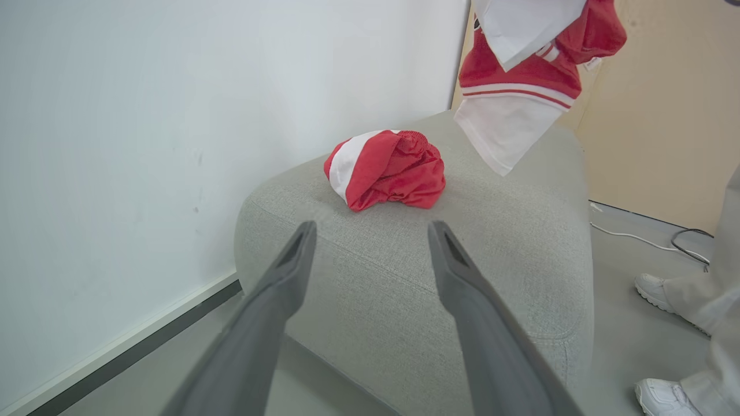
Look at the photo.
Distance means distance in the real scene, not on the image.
Between the point at (x=429, y=277) and the point at (x=450, y=134), the distance is 54.1 cm.
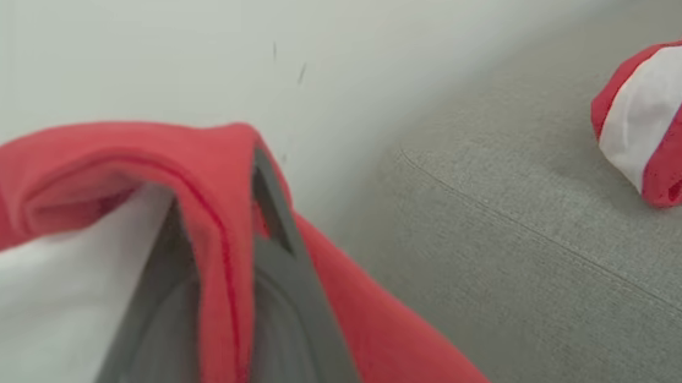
Between the point at (x=261, y=71) and the point at (x=266, y=63), the distance is 1.0 cm.
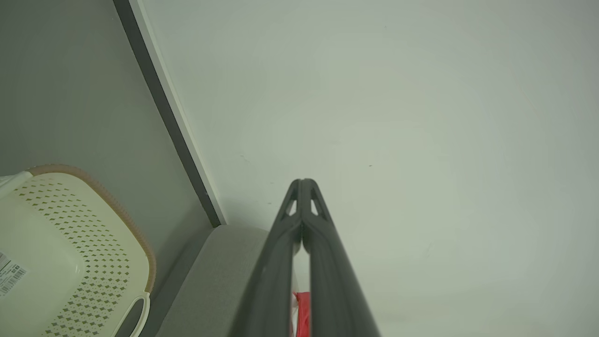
Between the point at (x=297, y=143) and the point at (x=145, y=303), the distance is 51.2 cm.
